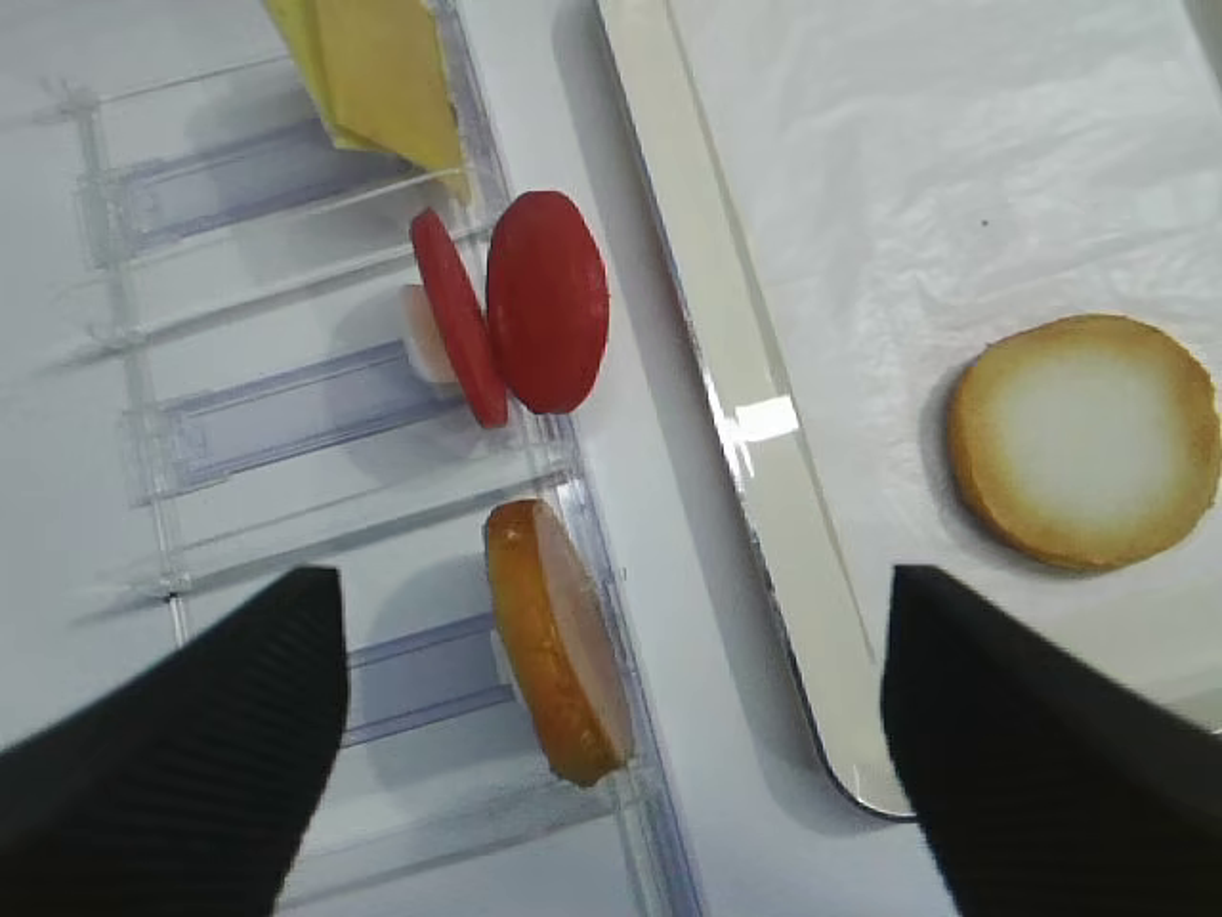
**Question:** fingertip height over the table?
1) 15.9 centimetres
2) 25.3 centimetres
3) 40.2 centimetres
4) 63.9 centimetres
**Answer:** 2)

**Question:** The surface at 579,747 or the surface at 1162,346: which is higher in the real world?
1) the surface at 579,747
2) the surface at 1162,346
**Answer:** 1)

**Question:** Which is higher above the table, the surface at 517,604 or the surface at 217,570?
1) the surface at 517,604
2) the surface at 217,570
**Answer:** 1)

